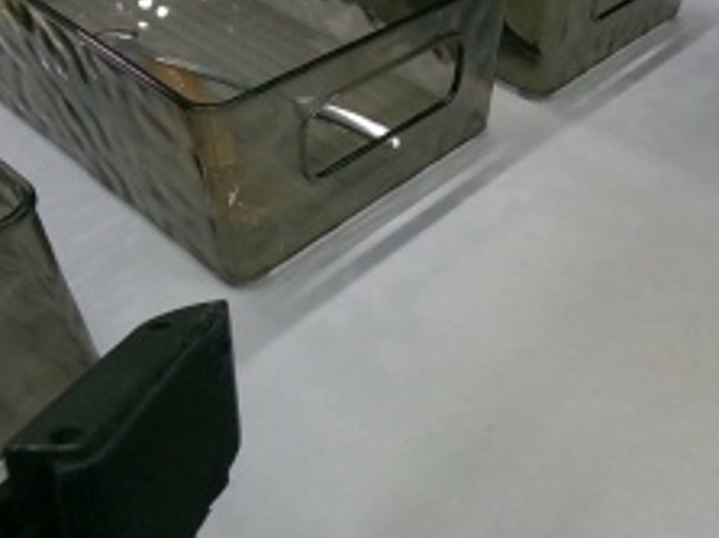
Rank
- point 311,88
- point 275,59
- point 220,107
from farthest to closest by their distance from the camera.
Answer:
1. point 275,59
2. point 311,88
3. point 220,107

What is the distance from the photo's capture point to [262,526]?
19.7 cm

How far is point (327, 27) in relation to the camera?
383 millimetres

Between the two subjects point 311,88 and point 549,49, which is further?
point 549,49

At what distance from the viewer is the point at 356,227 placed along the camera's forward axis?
283 millimetres

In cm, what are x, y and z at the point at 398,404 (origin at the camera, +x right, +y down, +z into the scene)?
(1.3, 4.4, 22.4)

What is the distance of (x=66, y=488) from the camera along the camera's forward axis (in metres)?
0.064

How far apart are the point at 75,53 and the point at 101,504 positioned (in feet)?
0.708

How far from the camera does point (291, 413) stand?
22.3 cm

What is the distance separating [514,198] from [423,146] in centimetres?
4.4

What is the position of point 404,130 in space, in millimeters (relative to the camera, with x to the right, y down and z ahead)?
(19, -54, 277)

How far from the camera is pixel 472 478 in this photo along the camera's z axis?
0.205 metres

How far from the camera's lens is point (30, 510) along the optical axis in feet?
0.221

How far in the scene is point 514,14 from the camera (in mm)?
327

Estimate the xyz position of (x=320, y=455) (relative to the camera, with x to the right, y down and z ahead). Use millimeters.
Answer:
(-11, 56, 212)

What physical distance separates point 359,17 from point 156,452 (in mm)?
320

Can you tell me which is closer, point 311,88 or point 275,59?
point 311,88

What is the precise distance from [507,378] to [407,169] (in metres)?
0.107

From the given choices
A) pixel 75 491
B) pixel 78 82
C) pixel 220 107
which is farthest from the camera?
pixel 78 82

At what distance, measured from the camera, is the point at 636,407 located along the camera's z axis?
220 mm

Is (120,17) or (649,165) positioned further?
(120,17)

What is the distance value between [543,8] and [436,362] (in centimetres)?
18.0

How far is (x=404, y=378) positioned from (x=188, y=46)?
0.233 metres
